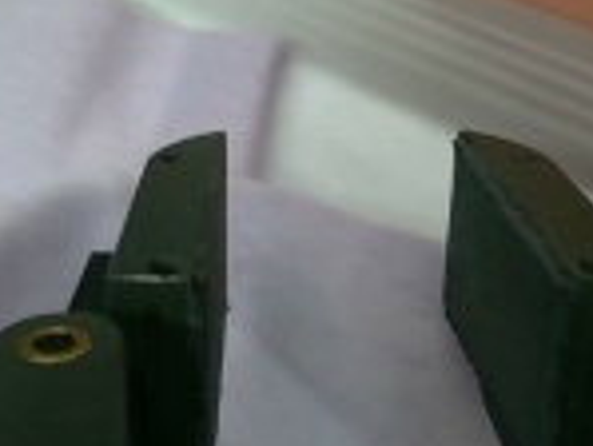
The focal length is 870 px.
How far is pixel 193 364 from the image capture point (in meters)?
0.073

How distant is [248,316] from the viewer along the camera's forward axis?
13.2 cm

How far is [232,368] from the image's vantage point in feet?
0.423

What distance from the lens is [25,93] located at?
0.153m

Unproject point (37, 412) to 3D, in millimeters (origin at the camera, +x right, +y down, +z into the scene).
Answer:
(-18, 13, 61)

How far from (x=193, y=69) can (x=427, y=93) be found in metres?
0.043

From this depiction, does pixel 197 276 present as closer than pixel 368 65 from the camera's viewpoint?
Yes

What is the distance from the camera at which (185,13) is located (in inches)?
6.43

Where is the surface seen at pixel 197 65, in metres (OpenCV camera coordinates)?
(-0.018, -0.029, 0.156)

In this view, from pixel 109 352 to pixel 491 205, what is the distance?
0.041m

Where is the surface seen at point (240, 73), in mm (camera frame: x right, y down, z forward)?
(-10, -27, 154)

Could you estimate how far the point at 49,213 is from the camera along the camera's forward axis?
0.454ft

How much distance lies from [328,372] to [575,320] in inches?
2.27

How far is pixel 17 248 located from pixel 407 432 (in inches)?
2.46

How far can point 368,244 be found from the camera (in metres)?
0.135

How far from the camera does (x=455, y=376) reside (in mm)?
123

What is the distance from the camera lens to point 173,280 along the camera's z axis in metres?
0.071

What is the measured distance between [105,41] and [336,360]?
0.246 feet
